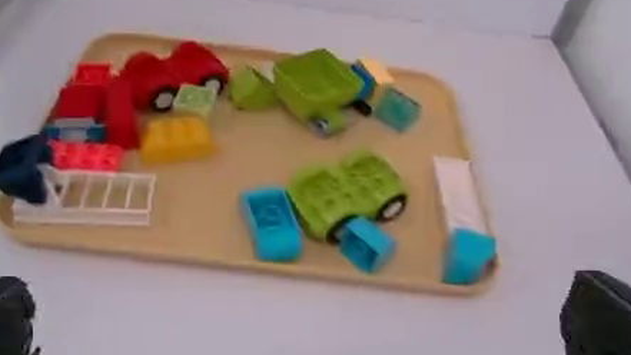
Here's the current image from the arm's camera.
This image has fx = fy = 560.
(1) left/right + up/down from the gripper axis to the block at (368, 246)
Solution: right by 4.9 cm / down by 19.9 cm
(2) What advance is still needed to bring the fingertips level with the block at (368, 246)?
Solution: 24.7 cm
